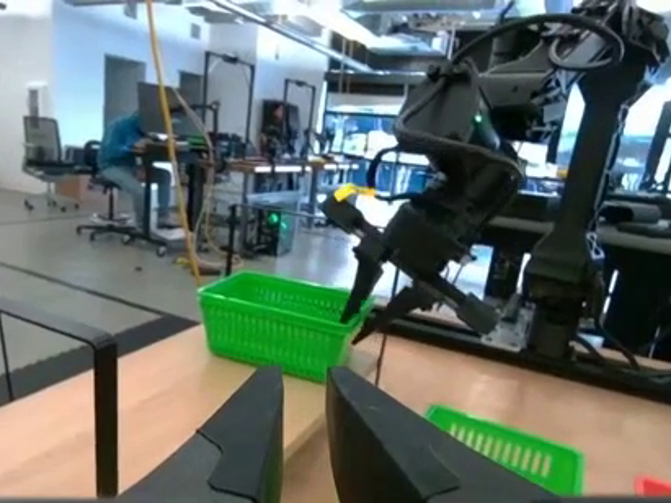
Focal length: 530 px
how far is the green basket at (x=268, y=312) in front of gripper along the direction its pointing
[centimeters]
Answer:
About 36 centimeters.
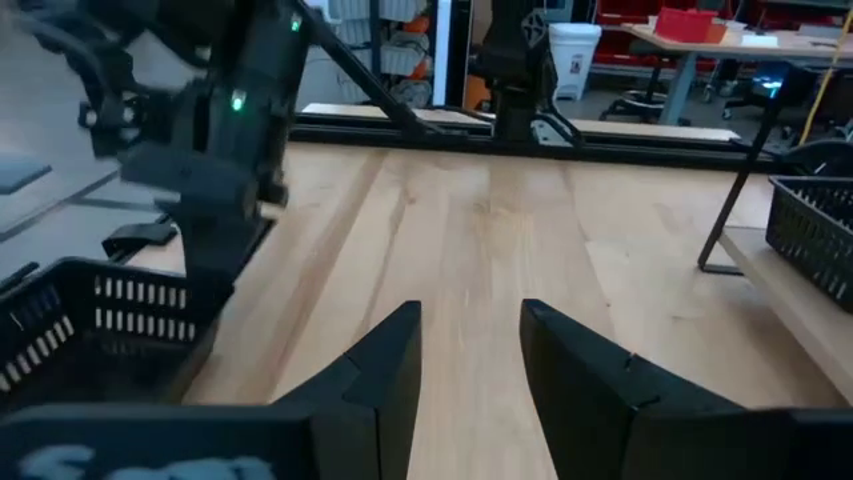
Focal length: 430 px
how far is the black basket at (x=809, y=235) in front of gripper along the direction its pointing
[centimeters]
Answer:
About 18 centimeters.
